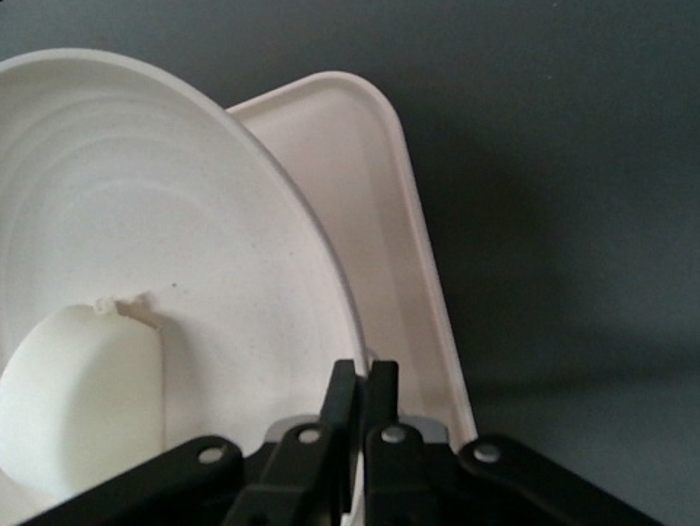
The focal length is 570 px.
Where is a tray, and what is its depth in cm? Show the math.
Location: (371, 217)
Endpoints: (295, 82), (465, 384)
Span in the image = sqrt((465 - 295)^2 + (384 - 82)^2) = 347 px
Actual span: about 15.4 cm
Depth = focal length * actual span / span in the image = 570 * 15.4 / 347 = 25.3 cm
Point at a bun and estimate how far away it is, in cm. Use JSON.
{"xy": [74, 399], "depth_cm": 18.1}
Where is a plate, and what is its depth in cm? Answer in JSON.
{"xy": [111, 232], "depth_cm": 20.6}
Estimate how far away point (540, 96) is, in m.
0.226
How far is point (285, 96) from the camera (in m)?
0.263
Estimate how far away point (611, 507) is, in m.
0.095
